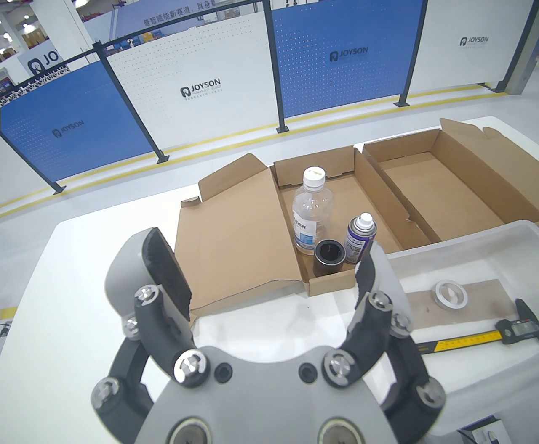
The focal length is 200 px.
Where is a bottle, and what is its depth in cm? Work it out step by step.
Pixel: (310, 210)
Edges: (292, 207), (329, 213)
Span in pixels = √((329 − 292)² + (213 − 207)²) = 37 px
Real span ≈ 5.9 cm
Depth = focal length × real span / span in pixels = 200 × 5.9 / 37 = 31.9 cm
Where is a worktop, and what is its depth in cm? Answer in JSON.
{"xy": [84, 273], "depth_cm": 48.1}
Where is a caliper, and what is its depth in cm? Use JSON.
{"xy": [476, 338], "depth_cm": 27.1}
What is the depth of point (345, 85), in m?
2.107
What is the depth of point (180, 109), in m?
2.058
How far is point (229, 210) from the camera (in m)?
0.478
